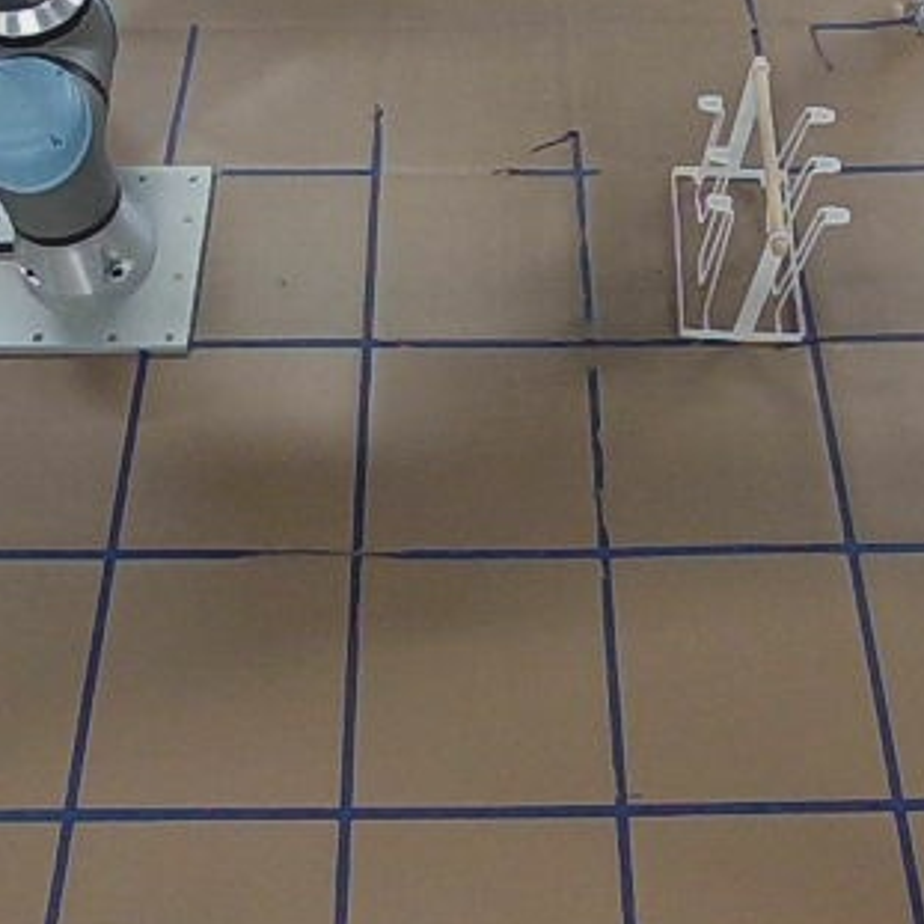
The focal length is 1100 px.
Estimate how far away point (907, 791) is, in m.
0.947
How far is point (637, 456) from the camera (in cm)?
111.3
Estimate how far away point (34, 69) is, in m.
1.047
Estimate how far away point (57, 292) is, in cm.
118.6
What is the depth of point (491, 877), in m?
0.920
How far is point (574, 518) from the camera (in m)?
1.077
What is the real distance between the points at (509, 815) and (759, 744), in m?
0.230
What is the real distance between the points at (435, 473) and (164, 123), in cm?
58.2
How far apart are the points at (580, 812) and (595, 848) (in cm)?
3.1
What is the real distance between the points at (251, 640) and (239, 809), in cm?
15.0
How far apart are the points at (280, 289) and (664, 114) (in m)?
0.516
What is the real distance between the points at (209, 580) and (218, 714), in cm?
12.9
